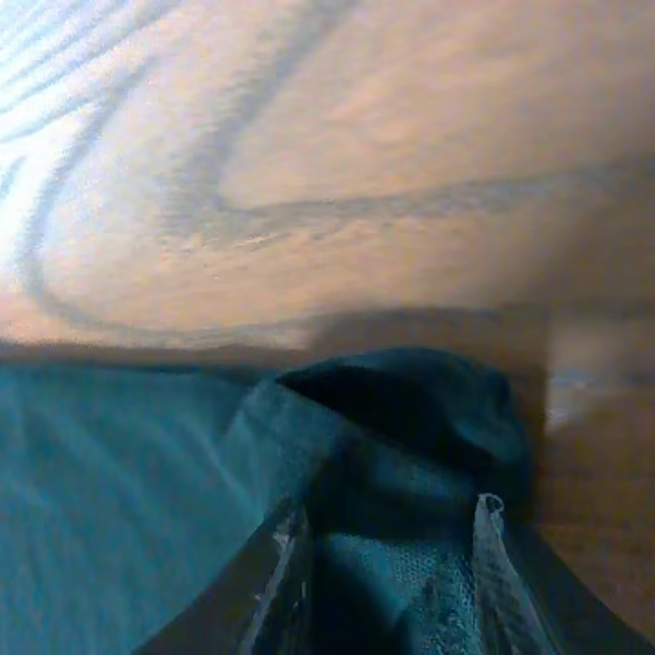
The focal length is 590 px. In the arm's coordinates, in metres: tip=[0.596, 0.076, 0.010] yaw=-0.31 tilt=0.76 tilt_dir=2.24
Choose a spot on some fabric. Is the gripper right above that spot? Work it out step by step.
Fabric: pixel (48, 493)
Spot straight below the gripper: (412, 529)
Error right in the picture ~ -0.158 m
Error up in the picture ~ -0.029 m (as if seen from straight overhead; perspective puts the point's pixel above the landing spot)
Picture right, in the arm's axes = (cos(yaw), sin(yaw)) = (cos(-0.31), sin(-0.31)) = (0.952, -0.305)
Picture up, in the arm's axes = (-sin(yaw), cos(yaw)) = (0.305, 0.952)
Move = error right * picture right + error up * picture up = -0.158 * (0.952, -0.305) + (-0.029) * (0.305, 0.952) = (-0.159, 0.021) m
New position = tip + move = (0.596, 0.076) + (-0.159, 0.021) = (0.437, 0.097) m
Distance to move = sqrt((-0.159)**2 + 0.021**2) = 0.160 m
Lined up (within 0.02 m)? 0.160 >= 0.02, so no
